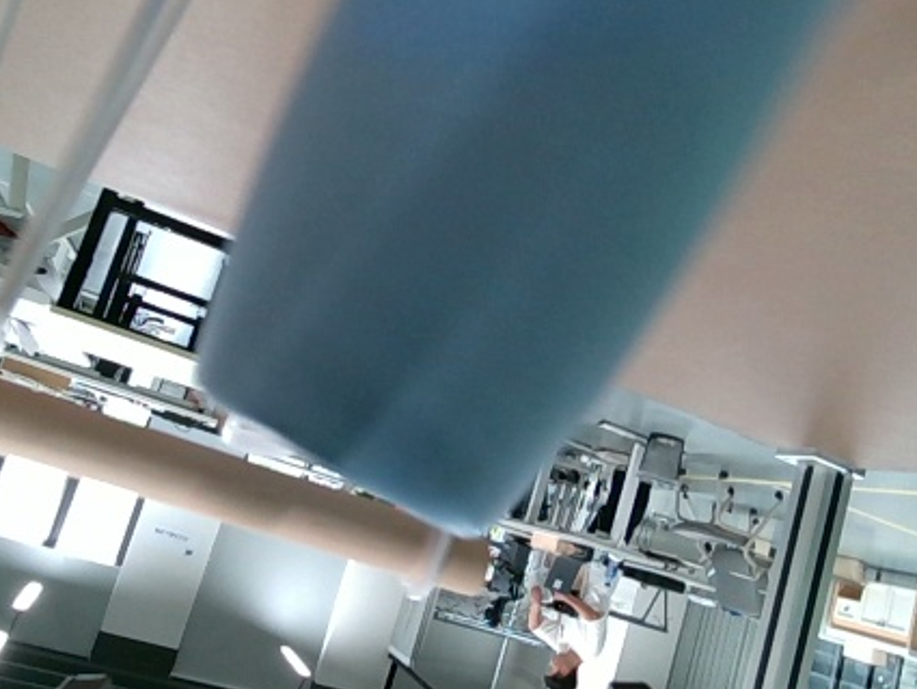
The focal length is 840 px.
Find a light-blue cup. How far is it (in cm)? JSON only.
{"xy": [516, 152], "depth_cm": 13.2}
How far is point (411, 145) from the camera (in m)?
0.134
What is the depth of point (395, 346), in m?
0.135
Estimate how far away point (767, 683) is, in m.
0.832
